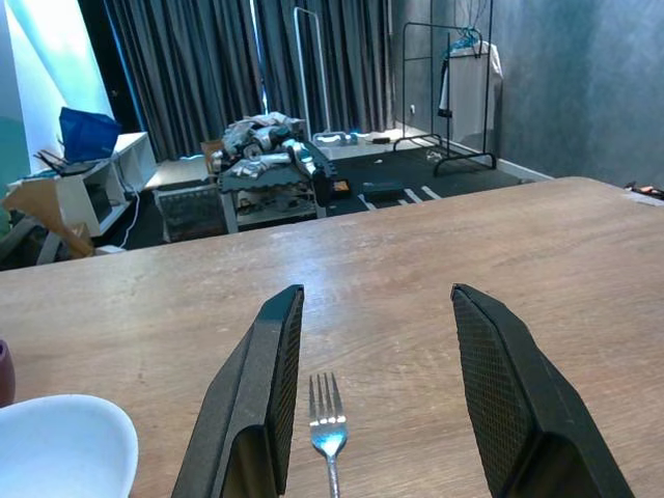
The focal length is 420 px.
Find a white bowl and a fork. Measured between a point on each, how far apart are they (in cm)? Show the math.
White bowl: pixel (70, 445), depth ≈ 24.3 cm
Fork: pixel (326, 415), depth ≈ 25.9 cm
Gap across the image ≈ 14.9 cm
Depth gap = 25.9 - 24.3 = 1.6 cm
Straight-line distance = √(gap across the image² + depth gap²) = √(14.9² + 1.6²) = 15.0 cm
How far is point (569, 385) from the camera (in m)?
0.072
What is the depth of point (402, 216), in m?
0.637
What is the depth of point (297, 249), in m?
0.562
